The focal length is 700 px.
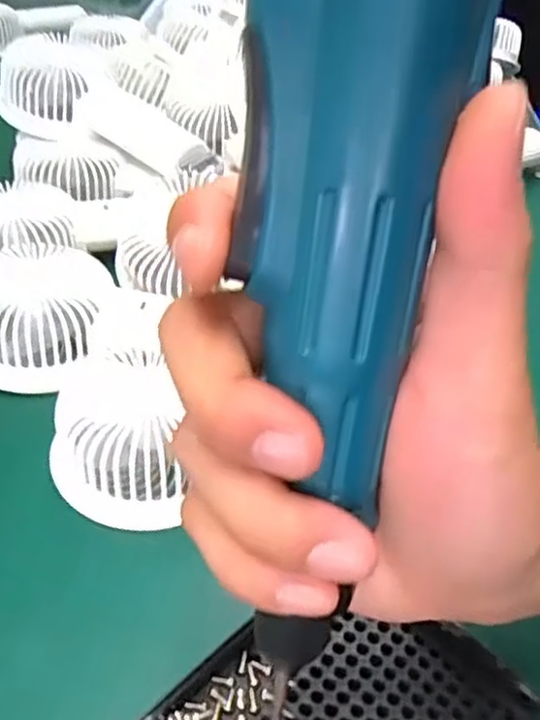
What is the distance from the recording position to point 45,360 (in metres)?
0.351

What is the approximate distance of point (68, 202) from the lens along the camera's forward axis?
0.440 meters

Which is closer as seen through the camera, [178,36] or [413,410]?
[413,410]

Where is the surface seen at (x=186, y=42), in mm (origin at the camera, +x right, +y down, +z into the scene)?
(-74, -282, 617)

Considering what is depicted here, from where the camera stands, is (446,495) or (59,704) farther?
(59,704)

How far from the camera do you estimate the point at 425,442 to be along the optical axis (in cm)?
15.3

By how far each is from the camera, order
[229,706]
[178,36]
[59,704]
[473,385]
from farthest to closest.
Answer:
[178,36], [59,704], [229,706], [473,385]

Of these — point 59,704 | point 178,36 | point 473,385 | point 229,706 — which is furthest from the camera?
point 178,36

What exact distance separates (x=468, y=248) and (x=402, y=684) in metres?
0.171

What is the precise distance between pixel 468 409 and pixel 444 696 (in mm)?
141

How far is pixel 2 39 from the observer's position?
28.86 inches

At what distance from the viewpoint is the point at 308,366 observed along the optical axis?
5.81 inches

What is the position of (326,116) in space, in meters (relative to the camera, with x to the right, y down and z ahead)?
(0.010, -0.045, 0.130)

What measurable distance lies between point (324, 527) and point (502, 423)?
44mm

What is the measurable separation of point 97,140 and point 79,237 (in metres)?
0.096

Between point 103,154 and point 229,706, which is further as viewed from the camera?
point 103,154

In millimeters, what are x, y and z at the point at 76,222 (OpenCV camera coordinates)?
(-120, -85, 431)

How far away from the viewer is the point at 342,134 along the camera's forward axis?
0.131 metres

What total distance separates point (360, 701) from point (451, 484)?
121mm

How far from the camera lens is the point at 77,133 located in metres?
0.480

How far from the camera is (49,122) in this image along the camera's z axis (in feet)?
1.559

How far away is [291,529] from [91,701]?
1.248ft

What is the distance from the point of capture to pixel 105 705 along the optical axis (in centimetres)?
46.1
